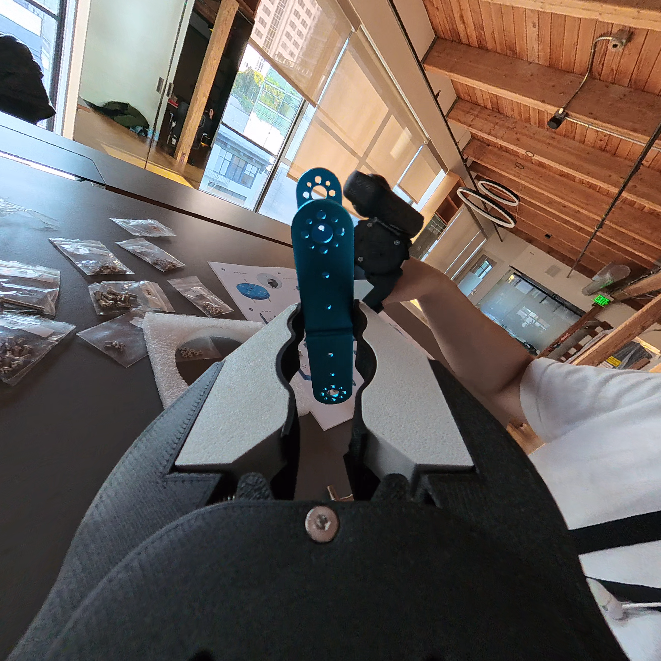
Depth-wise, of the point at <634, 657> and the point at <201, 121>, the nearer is the point at <634, 657>.
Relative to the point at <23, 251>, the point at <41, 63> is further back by 1.93 m.
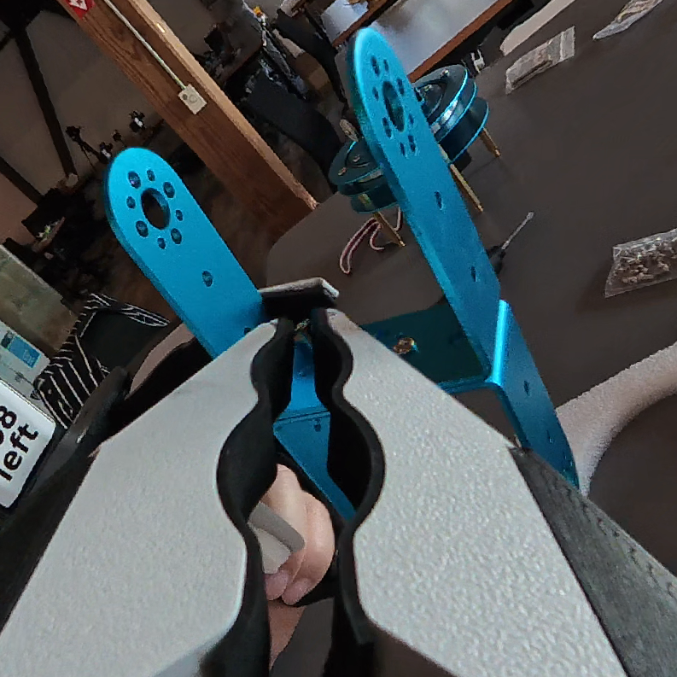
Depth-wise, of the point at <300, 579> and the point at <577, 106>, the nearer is the point at <300, 579>.
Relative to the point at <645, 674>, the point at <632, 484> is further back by 0.20 m.
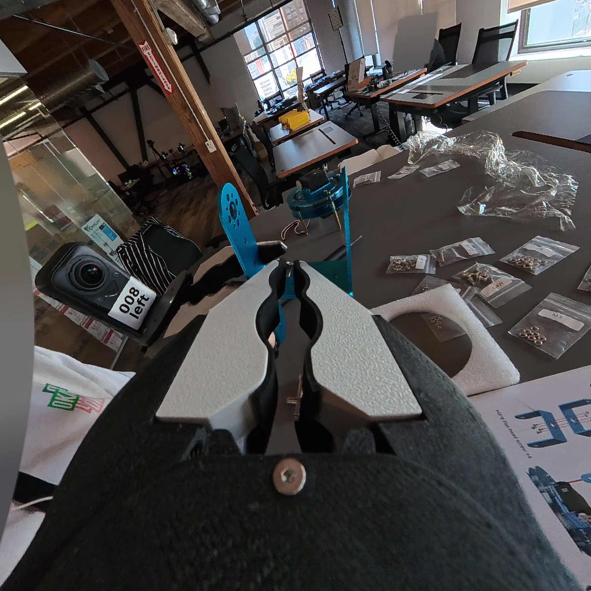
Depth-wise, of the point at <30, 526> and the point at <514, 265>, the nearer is the point at <30, 526>.
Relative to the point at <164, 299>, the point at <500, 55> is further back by 2.14 m.
